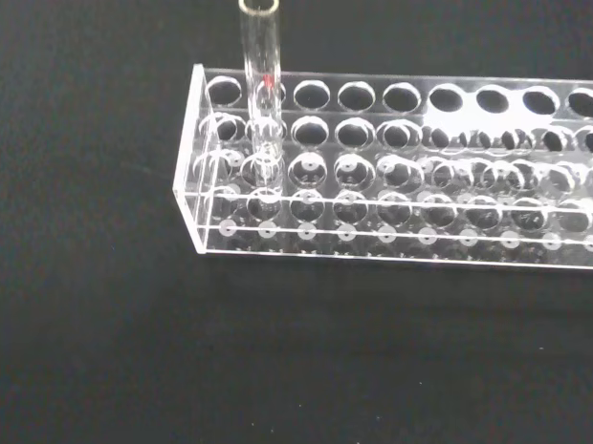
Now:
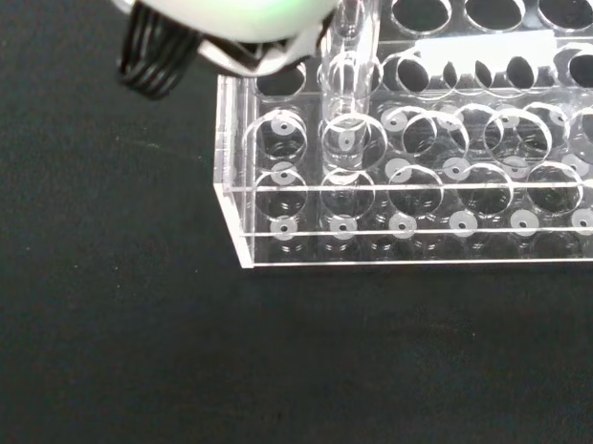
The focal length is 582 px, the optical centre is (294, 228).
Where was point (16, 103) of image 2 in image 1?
[53, 136]
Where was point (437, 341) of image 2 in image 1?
[324, 306]
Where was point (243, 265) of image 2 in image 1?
[198, 251]
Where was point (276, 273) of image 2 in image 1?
[221, 258]
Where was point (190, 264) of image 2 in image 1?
[163, 249]
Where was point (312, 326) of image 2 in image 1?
[241, 293]
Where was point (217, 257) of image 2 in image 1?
[182, 245]
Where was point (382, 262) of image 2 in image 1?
[295, 254]
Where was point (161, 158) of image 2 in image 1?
[149, 177]
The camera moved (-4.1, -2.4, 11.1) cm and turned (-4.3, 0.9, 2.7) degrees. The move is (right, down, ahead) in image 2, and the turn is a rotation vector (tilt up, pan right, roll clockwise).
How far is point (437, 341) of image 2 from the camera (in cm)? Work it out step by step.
In image 1: (324, 306)
Lens distortion: small
With the camera's turn undone = (324, 306) rotated by (4.3, -0.9, -2.7) degrees = (317, 261)
Parallax in x = 317 - 437 = -120 px
Pixels from centre = 317 - 294 = 23 px
Depth = (focal length · move right - pixels from centre · move ahead) / parallax = (582 · (-4.1) - 23 · 11.1) / (-120) = (-2386.2 - 255.3) / (-120) = -2641.5 / (-120) = 22.0 cm
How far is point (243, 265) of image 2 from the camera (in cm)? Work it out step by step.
In image 1: (198, 251)
Lens distortion: small
With the camera's turn undone = (198, 251) rotated by (4.3, -0.9, -2.7) degrees = (189, 212)
Parallax in x = 189 - 243 = -54 px
Pixels from centre = 189 - 294 = -105 px
Depth = (focal length · move right - pixels from centre · move ahead) / parallax = (582 · (-4.1) - (-105) · 11.1) / (-54) = (-2386.2 - (-1165.5)) / (-54) = -1220.7 / (-54) = 22.6 cm
